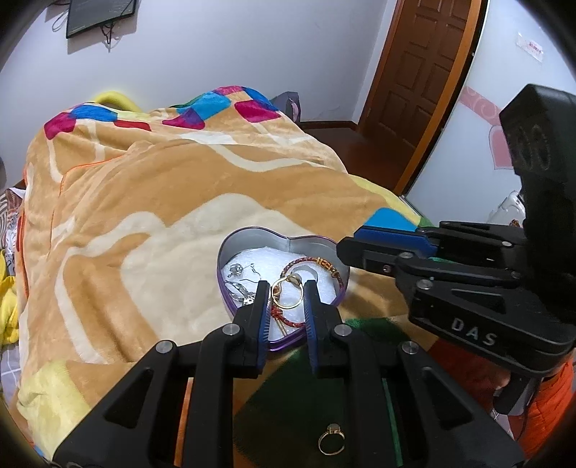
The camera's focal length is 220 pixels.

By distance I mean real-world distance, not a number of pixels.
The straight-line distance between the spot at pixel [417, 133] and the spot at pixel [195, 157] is 178.5 centimetres.
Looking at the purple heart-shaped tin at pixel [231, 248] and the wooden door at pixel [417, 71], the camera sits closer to the purple heart-shaped tin.
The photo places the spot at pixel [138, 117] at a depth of 46.0 centimetres.
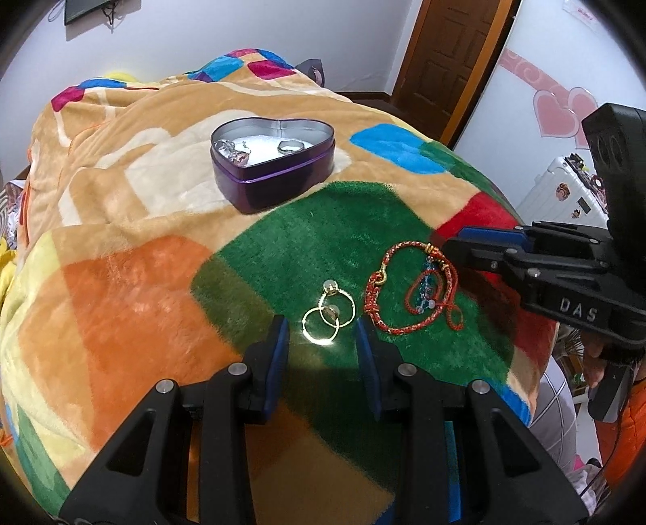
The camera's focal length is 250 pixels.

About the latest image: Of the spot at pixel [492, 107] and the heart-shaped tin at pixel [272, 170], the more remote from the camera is the spot at pixel [492, 107].
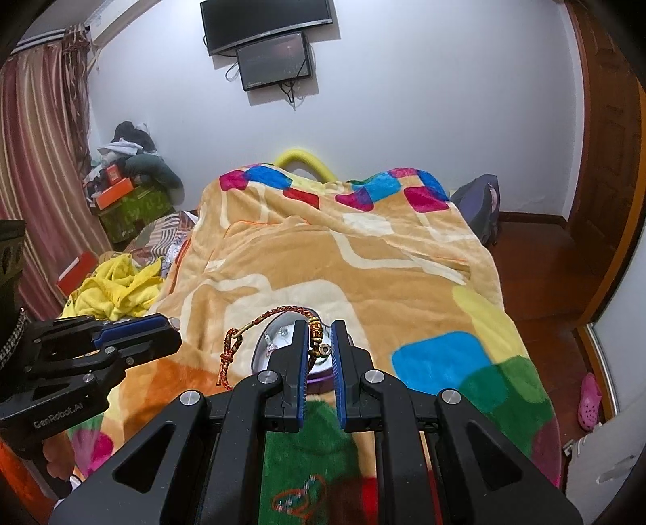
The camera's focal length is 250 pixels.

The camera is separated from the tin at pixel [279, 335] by 26.1 centimetres.
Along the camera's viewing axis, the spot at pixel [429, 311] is 26.4 centimetres out.
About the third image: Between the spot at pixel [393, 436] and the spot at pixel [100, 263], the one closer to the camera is the spot at pixel [393, 436].
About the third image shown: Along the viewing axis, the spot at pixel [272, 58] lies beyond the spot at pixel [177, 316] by 64.1 centimetres.
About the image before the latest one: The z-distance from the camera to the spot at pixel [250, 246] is 14.3 centimetres.
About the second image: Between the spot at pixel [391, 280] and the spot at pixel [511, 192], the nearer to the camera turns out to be the spot at pixel [391, 280].
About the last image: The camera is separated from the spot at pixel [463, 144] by 114.7 centimetres.
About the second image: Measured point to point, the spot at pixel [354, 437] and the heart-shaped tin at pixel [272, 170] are 14.9 centimetres apart.
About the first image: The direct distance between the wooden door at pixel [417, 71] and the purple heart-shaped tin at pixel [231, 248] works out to 192.9 centimetres.
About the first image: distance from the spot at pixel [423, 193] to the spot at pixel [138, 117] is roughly 131.6 centimetres
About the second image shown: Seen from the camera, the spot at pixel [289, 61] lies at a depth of 119.1 centimetres.
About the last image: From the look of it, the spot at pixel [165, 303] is 38.8 centimetres from the camera.
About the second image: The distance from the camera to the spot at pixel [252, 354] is 8.5 centimetres.
